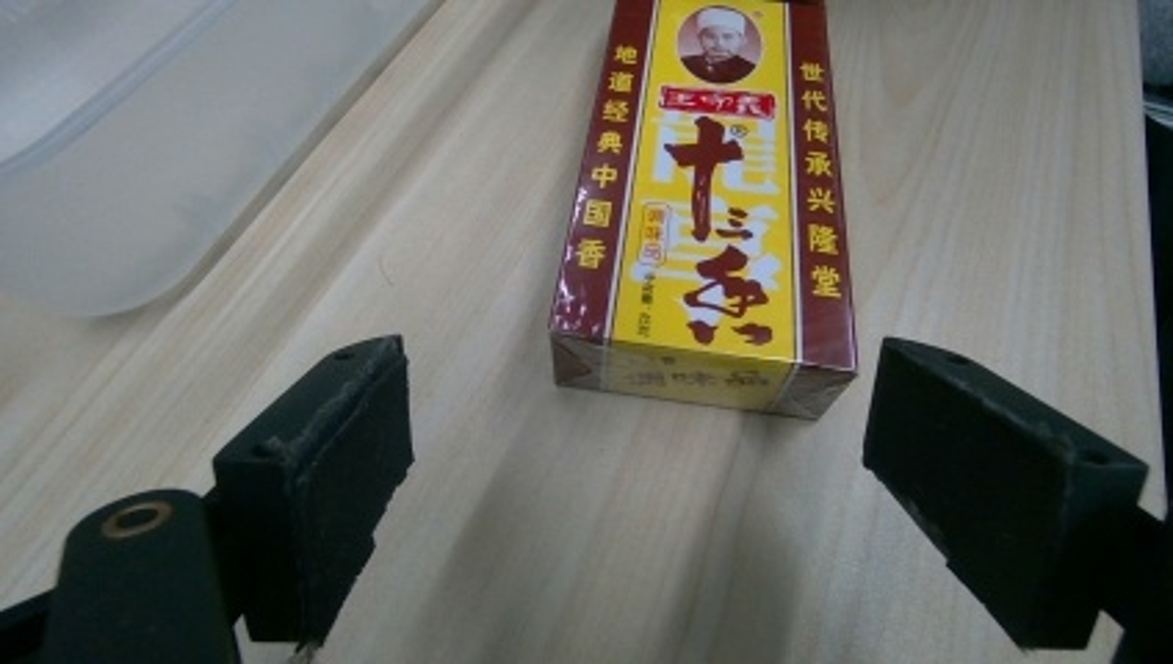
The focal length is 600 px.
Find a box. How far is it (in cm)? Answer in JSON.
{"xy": [701, 311], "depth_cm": 11.7}
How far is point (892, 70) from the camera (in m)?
0.19
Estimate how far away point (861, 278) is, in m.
0.15
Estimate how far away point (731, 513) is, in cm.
12.3
